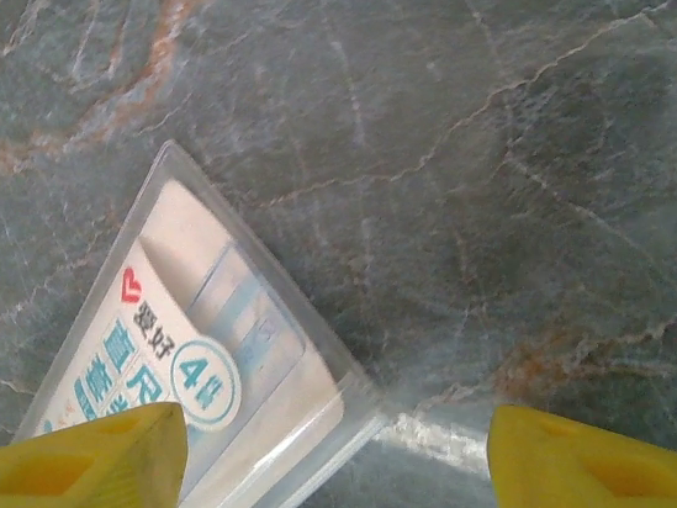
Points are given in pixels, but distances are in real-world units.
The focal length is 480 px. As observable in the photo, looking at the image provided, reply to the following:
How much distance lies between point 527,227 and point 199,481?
0.388 ft

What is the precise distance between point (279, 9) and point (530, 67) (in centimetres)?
5.4

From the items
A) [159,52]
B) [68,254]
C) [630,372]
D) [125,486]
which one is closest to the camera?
[125,486]

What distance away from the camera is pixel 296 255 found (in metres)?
0.115

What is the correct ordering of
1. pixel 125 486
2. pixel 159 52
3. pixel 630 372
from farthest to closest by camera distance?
pixel 159 52 > pixel 630 372 > pixel 125 486

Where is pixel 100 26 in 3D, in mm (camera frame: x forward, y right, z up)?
(123, -62, 59)

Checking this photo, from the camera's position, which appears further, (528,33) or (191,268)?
(191,268)

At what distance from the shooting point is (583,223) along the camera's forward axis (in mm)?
88

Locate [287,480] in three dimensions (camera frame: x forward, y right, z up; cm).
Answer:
(13.1, -1.4, -6.1)

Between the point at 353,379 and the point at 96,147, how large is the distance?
0.094 metres

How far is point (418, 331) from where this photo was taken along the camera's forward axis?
0.349ft

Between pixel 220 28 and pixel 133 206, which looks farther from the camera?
pixel 133 206

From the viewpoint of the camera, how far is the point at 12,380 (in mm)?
177

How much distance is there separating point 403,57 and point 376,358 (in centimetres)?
6.6

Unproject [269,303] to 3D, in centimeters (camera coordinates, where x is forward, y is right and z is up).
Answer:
(12.1, -1.7, -1.2)

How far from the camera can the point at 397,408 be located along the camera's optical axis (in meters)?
0.113

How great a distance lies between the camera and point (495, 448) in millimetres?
92

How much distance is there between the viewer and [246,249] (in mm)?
120

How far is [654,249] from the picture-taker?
8.5 centimetres

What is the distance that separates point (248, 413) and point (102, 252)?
6.4 centimetres

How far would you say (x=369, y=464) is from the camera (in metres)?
0.120

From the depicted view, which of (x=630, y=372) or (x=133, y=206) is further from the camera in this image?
(x=133, y=206)
